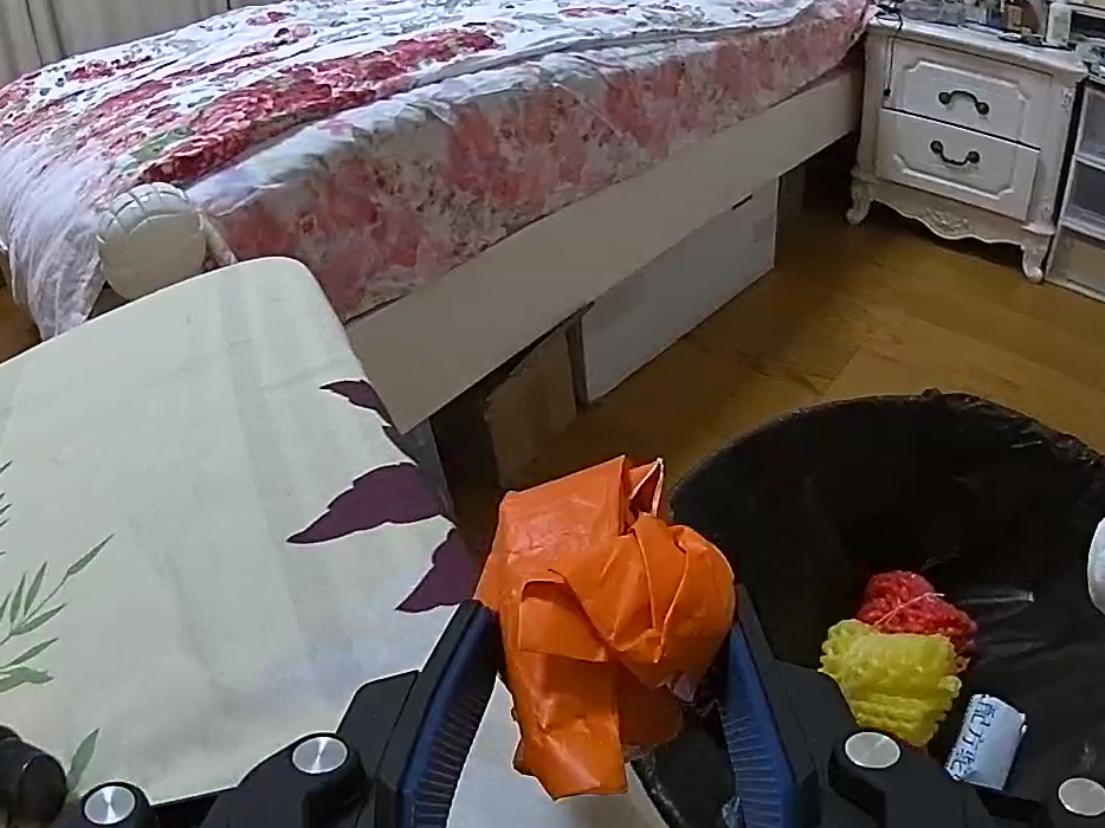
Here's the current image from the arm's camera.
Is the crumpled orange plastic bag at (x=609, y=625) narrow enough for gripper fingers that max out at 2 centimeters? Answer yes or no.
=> No.
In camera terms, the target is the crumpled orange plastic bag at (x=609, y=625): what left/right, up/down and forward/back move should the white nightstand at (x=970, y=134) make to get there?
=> Left by 86.9 centimeters, down by 72.5 centimeters and back by 132.2 centimeters.
